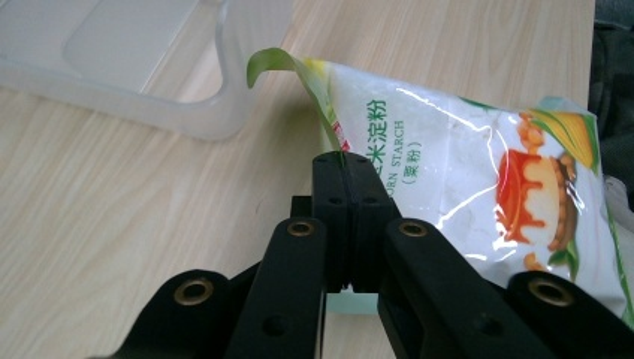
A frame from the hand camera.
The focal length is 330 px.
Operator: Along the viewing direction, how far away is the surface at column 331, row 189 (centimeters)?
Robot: 9.4 centimeters
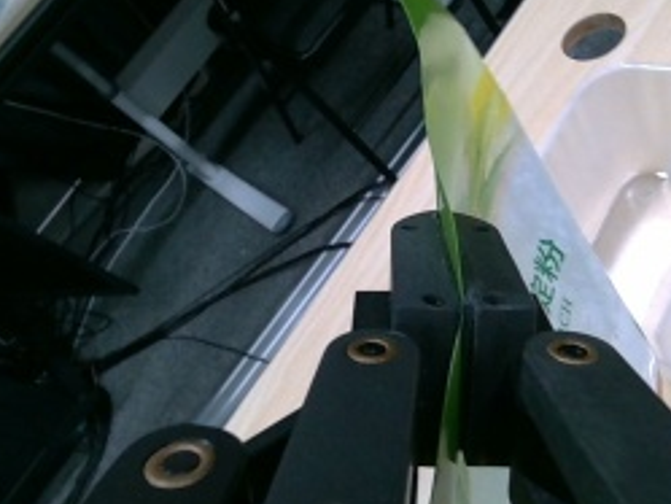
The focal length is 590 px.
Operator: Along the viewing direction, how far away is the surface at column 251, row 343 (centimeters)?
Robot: 142.5 centimeters
